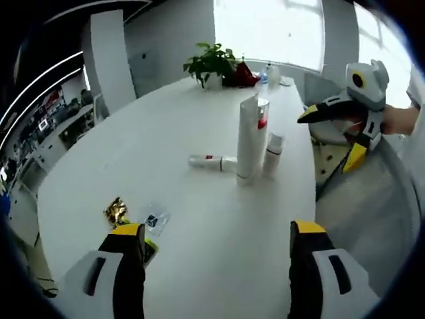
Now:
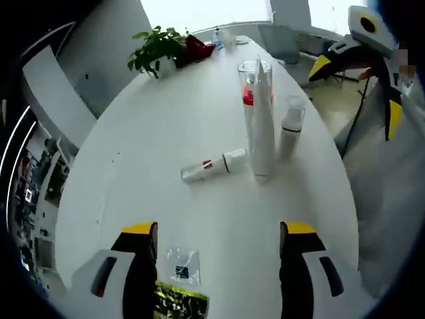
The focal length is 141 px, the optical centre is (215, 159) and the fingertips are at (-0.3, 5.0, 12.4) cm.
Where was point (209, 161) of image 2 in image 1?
[211, 156]
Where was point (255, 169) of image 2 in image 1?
[238, 169]
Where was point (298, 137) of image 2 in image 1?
[277, 159]
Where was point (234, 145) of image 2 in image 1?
[234, 155]
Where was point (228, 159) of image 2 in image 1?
[224, 160]
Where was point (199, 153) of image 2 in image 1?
[207, 149]
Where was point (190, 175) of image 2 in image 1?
[194, 161]
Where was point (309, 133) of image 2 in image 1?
[296, 168]
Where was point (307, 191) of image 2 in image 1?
[275, 204]
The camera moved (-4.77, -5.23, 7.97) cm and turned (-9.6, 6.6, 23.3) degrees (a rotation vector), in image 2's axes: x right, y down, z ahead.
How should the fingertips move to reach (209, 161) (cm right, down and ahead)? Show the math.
In image 1: (211, 156)
Lens distortion: small
Corrected for the turn = (211, 156) rotated by (9.6, -6.6, -23.3) degrees = (189, 138)
Disparity in y = 138 − 161 = -23 px
Pixels from centre = 138 − 159 = -21 px
Depth = (focal length × move down − pixels from centre × move ahead) / disparity = (141 × (-5.23) − (-21) × 7.97) / (-23) = (-737.43 − (-167.37)) / (-23) = -570.06 / (-23) = 24.8 cm
Right of the camera = (x − centre x) × depth / focal length = (209 − 215) × 24.8 / 141 = -1.1 cm
Down from the camera = (y − centre y) × depth / focal length = (161 − 159) × 24.8 / 141 = 0.4 cm
From the fingertips = (right, down, depth) − fingertips = (-1.1, 0.4, 24.8) − (-0.3, 5.0, 12.4) = (-0.8, -4.6, 12.4) cm
Would the fingertips close on that exact spot? no
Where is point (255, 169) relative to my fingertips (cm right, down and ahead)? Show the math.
In image 1: (238, 169)
Lens distortion: small
Corrected for the turn = (238, 169) rotated by (9.6, -6.6, -23.3) degrees = (219, 139)
Disparity in x = 219 − 255 = -36 px
Pixels from centre = 219 − 215 = 4 px
Depth = (focal length × move right − pixels from centre × move ahead) / disparity = (141 × (-4.77) − 4 × 7.97) / (-36) = (-672.57 − 31.88) / (-36) = -704.45 / (-36) = 19.6 cm
Right of the camera ≈ 5.8 cm
Down from the camera ≈ 1.4 cm
From the fingertips = (right, down, depth) − fingertips = (5.8, 1.4, 19.6) − (-0.3, 5.0, 12.4) = (6.1, -3.6, 7.2) cm
Would the fingertips close on that exact spot? no
